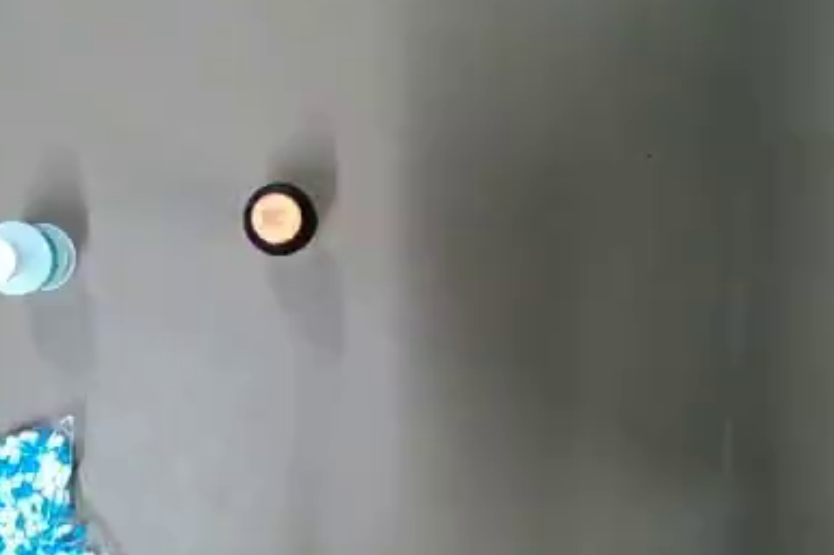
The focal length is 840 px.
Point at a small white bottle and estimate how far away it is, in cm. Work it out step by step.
Pixel: (20, 259)
Edge pixels: (21, 222), (21, 293)
Apparent size = 293 − 222 = 71 px
Actual size ≈ 4.4 cm
Distance = focal length × actual size / apparent size = 840 × 4.4 / 71 = 52.1 cm
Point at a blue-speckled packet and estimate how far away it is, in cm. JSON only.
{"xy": [48, 551], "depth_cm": 60.8}
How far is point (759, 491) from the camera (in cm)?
59.6
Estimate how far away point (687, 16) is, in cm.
55.9
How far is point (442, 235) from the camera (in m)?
0.580
